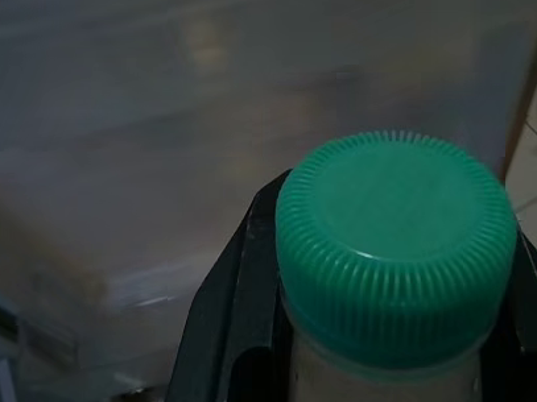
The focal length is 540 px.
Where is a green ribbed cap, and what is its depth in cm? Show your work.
Location: (396, 224)
Endpoints: (277, 254), (513, 246)
Size in the image = √((513 - 277)² + (254 - 246)²) = 236 px
Physical size ≈ 2.8 cm
Depth = focal length · physical size / size in the image = 540 · 2.8 / 236 = 6.4 cm
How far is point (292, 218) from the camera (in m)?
0.066
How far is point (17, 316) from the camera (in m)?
0.484
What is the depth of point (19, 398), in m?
0.539
